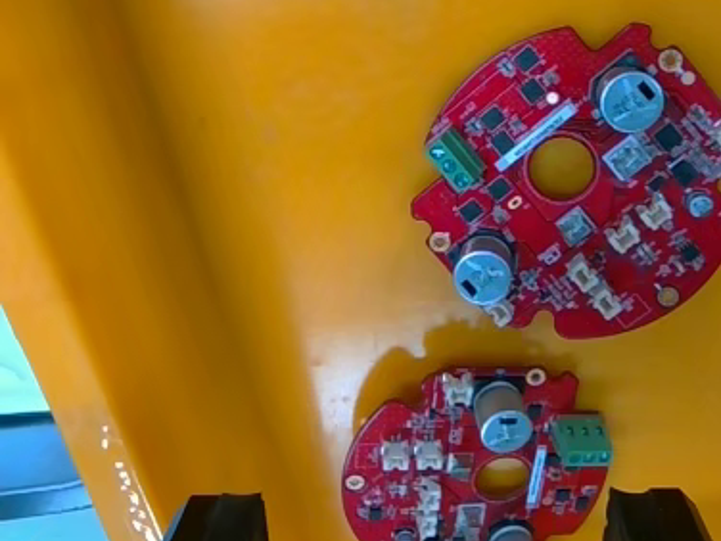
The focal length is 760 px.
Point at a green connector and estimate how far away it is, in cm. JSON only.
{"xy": [451, 154], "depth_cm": 20.5}
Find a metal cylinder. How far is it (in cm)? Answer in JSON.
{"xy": [499, 415], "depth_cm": 22.4}
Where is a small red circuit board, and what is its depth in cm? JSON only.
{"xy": [382, 509], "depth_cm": 25.1}
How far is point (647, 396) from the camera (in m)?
0.252
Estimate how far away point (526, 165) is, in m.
0.217
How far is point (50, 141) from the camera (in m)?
0.178
